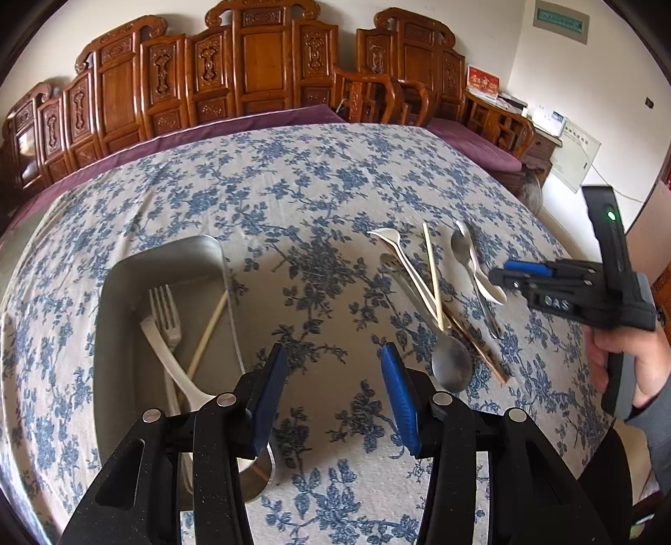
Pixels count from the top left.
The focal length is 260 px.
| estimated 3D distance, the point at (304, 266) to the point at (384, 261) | 85mm |
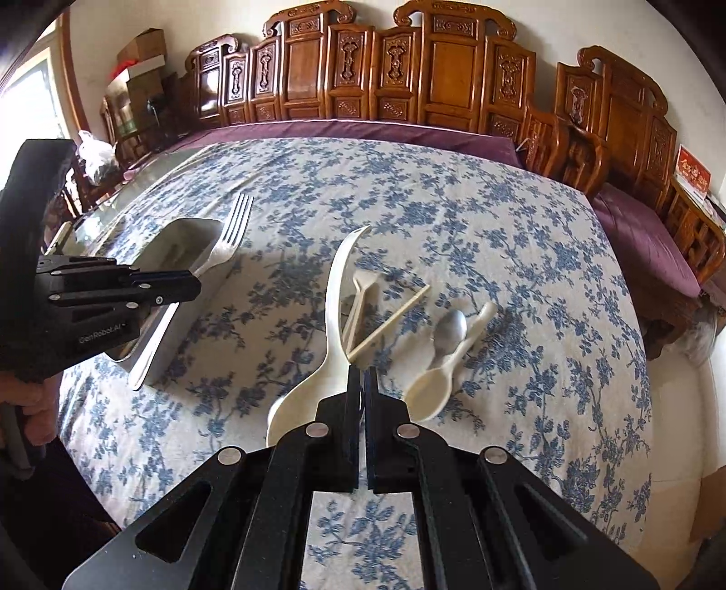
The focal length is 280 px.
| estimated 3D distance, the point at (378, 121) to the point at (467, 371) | 1166mm |
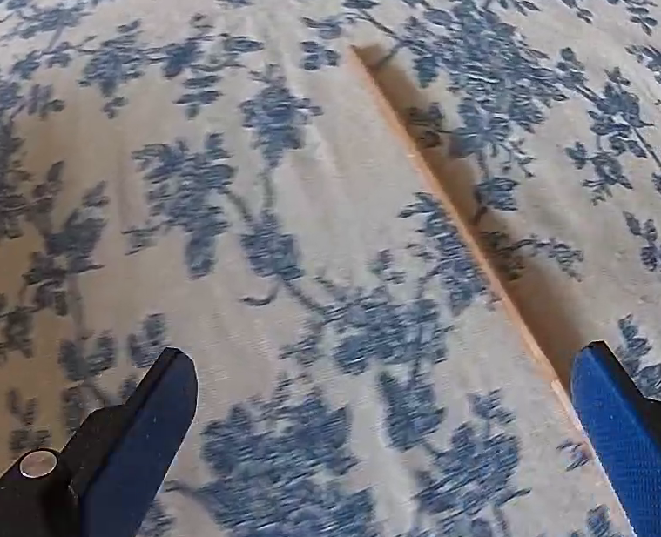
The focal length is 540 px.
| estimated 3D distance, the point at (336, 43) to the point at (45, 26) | 158mm |
